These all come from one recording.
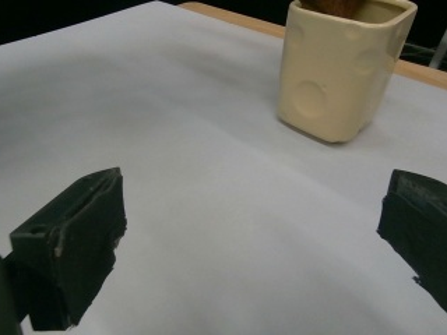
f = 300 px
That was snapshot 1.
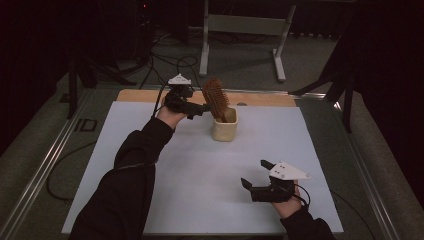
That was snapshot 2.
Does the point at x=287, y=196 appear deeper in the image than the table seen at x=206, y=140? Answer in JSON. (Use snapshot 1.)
{"result": false}
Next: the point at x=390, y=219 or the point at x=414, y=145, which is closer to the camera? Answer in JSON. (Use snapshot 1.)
{"result": "point at x=390, y=219"}
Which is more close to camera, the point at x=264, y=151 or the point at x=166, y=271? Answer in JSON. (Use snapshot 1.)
{"result": "point at x=166, y=271"}
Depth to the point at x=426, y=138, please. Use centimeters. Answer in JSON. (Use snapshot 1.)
{"result_cm": 29.1}
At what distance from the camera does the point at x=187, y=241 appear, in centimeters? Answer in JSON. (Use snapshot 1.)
{"result_cm": 21.0}
